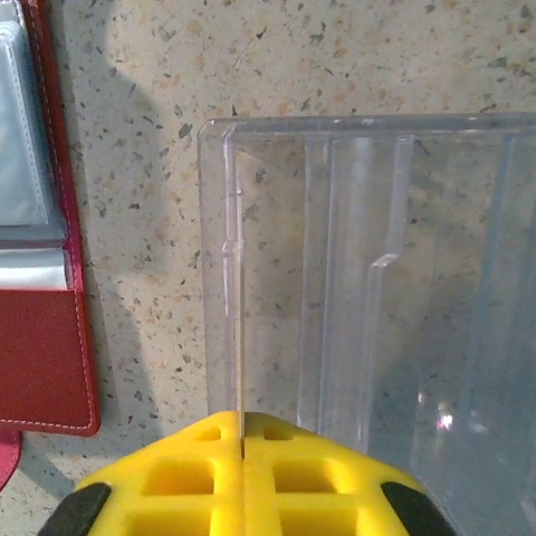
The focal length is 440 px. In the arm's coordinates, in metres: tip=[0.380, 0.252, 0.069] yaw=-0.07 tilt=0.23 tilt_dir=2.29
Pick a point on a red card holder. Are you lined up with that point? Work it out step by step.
Red card holder: at (1, 360)
Spot straight below the gripper: (269, 330)
Gap right in the picture ≈ -0.101 m
Gap up in the picture ≈ -0.018 m
Picture right, in the arm's axes = (cos(yaw), sin(yaw)) = (cos(-0.07), sin(-0.07)) = (0.998, -0.070)
Picture up, in the arm's axes = (-sin(yaw), cos(yaw)) = (0.070, 0.998)
Move = gap right × picture right + gap up × picture up = -0.101 × (0.998, -0.070) + (-0.018) × (0.070, 0.998) = (-0.102, -0.011) m
Goal = tip + move = (0.380, 0.252) + (-0.102, -0.011) = (0.278, 0.241) m
Length of the move = √((-0.102)² + (-0.011)²) = 0.103 m
Lined up (within 0.02 m)? 0.103 ≥ 0.02, so no
